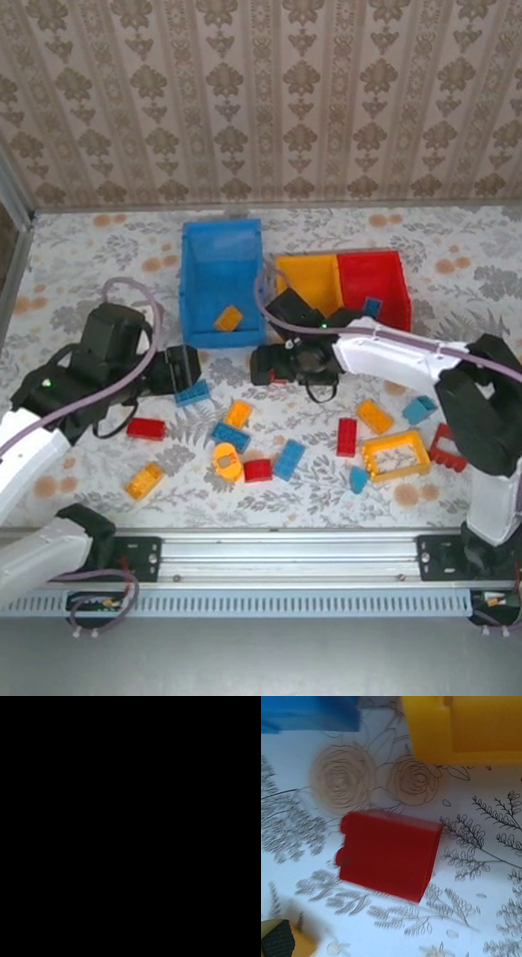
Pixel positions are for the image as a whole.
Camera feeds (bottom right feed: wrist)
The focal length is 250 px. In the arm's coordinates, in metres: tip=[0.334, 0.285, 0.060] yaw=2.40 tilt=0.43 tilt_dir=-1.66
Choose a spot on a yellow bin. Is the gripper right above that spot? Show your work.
Yellow bin: pixel (505, 719)
Spot straight below the gripper: (428, 892)
Gap right in the image: about 0.032 m
Gap up in the image: about 0.071 m
Image right, in the arm's axes = (cos(yaw), sin(yaw)) = (cos(2.40), sin(2.40)) = (-0.737, 0.675)
Image up, in the arm's axes = (-sin(yaw), cos(yaw)) = (-0.675, -0.737)
Move = gap right * image right + gap up * image up = 0.032 * (-0.737, 0.675) + 0.071 * (-0.675, -0.737) = (-0.072, -0.031) m
Target = tip + move = (0.334, 0.285) + (-0.072, -0.031) = (0.262, 0.254) m
Distance to move = sqrt((-0.072)^2 + (-0.031)^2) = 0.078 m
Lined up (within 0.02 m)? 0.078 >= 0.02, so no
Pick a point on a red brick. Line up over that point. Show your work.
Red brick: pixel (387, 854)
Spot straight below the gripper: (428, 892)
Gap right in the image: about -0.011 m
Gap up in the image: about 0.027 m
Image right, in the arm's axes = (cos(yaw), sin(yaw)) = (cos(2.40), sin(2.40)) = (-0.737, 0.675)
Image up, in the arm's axes = (-sin(yaw), cos(yaw)) = (-0.675, -0.737)
Move = gap right * image right + gap up * image up = -0.011 * (-0.737, 0.675) + 0.027 * (-0.675, -0.737) = (-0.010, -0.027) m
Target = tip + move = (0.334, 0.285) + (-0.010, -0.027) = (0.324, 0.258) m
Distance to move = sqrt((-0.010)^2 + (-0.027)^2) = 0.029 m
Lined up already (within 0.02 m)? 0.029 >= 0.02, so no
